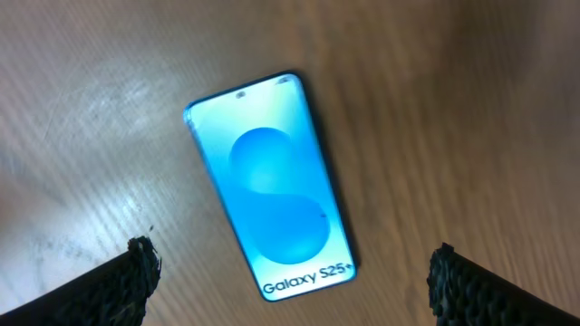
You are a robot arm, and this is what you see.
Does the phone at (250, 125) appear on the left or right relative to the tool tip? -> Left
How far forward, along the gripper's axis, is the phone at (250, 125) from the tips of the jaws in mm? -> 106 mm
